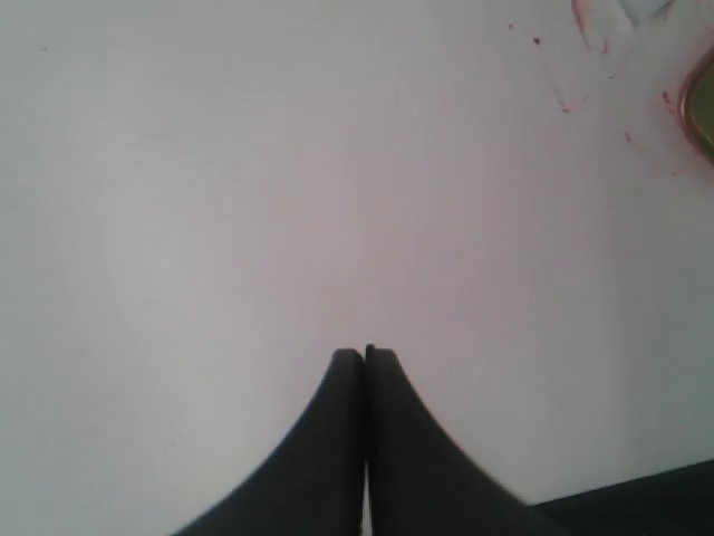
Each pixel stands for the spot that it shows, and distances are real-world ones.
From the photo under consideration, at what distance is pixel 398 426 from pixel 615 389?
0.900ft

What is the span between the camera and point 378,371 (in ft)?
0.34

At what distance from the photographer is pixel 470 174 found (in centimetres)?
28.3

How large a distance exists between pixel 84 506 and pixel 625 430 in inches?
12.08

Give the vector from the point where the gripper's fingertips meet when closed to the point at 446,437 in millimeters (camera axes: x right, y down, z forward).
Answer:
(12, -4, -39)

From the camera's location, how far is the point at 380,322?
296mm

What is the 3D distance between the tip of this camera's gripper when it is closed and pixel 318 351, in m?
0.18

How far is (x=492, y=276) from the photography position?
29.5cm

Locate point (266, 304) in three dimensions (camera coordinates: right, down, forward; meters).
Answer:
(-0.047, 0.032, 0.289)

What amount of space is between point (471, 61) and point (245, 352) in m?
0.19

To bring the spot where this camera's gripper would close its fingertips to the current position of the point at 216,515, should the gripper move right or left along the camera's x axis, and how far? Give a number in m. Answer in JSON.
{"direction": "left", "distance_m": 0.017}

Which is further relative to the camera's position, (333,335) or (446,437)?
(333,335)

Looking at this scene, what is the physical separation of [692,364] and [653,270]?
0.06 m

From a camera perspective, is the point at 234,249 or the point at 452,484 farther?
the point at 234,249

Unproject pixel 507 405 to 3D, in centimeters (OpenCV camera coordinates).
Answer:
(8.5, 9.2, 31.1)

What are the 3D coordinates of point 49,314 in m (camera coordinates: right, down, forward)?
(-0.156, 0.036, 0.282)

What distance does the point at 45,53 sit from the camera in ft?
0.84

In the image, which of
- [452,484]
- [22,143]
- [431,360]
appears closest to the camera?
[452,484]

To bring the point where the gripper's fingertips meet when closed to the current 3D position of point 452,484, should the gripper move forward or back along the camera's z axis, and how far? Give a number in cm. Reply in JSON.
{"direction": "back", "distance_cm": 5.0}

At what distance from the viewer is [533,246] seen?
29.3 cm

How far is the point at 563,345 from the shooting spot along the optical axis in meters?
0.31

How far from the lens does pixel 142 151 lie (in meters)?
0.27

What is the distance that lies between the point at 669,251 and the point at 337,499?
29.1 centimetres

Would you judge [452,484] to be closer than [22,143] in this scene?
Yes

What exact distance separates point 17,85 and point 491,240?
243 millimetres

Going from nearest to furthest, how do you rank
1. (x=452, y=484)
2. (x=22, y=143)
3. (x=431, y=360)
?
1. (x=452, y=484)
2. (x=22, y=143)
3. (x=431, y=360)

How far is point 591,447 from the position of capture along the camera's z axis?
32.0 cm
